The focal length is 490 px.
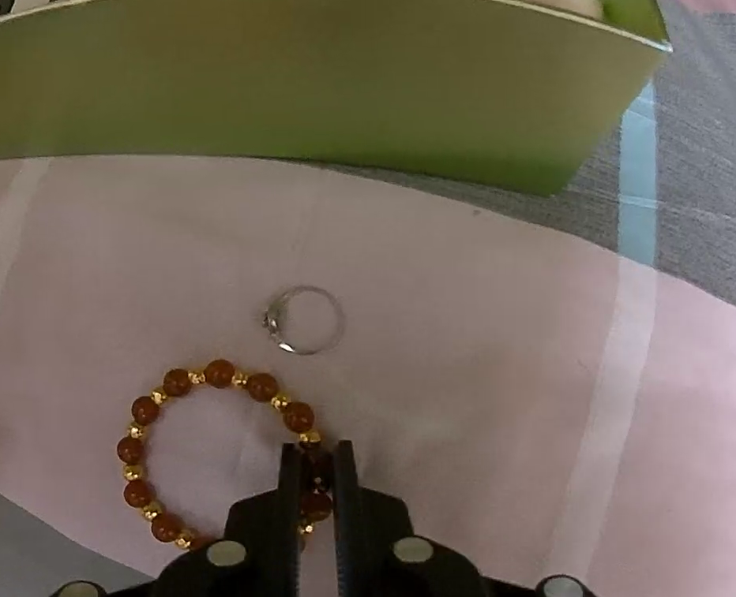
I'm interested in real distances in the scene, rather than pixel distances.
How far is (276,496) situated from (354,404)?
3.8 cm

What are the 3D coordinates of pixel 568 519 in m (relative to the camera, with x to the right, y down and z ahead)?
(0.059, 0.061, 0.120)

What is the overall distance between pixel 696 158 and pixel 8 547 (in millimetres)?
280

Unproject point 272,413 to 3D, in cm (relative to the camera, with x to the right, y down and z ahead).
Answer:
(-2.5, 3.1, 12.6)

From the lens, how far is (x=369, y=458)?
12.4cm

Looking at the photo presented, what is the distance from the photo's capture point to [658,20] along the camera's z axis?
2.91 inches

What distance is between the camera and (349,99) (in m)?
0.110

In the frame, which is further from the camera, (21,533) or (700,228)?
(700,228)

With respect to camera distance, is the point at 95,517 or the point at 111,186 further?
the point at 111,186

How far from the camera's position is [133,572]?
0.372 ft

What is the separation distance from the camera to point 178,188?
14.1cm

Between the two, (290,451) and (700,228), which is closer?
(290,451)

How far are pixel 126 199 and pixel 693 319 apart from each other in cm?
18.7

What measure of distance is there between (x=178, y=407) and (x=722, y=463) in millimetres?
174

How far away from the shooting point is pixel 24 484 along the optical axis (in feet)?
0.387

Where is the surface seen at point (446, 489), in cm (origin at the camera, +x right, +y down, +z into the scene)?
(2.2, 5.0, 12.2)

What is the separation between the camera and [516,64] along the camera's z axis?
0.291 feet

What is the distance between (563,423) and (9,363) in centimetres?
17.3

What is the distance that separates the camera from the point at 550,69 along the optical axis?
88mm

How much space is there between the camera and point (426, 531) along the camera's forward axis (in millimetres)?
119

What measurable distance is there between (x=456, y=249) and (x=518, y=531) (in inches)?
3.19
